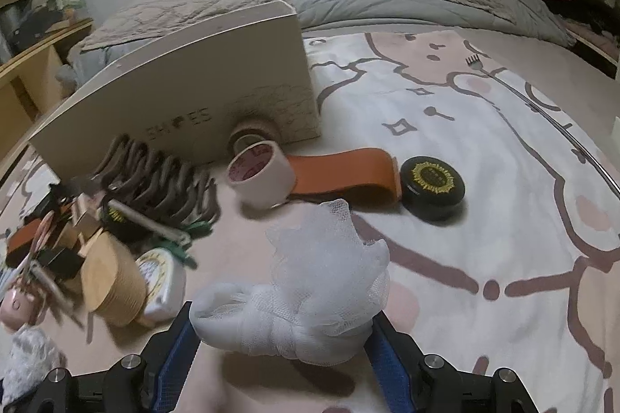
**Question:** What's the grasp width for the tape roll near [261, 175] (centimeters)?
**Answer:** 4.1 cm.

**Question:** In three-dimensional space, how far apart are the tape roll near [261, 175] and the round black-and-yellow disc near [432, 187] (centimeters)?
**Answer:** 11.1 cm.

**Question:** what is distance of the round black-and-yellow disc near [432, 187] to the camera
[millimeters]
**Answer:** 157 mm.

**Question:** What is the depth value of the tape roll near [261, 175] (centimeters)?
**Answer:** 17.2 cm.

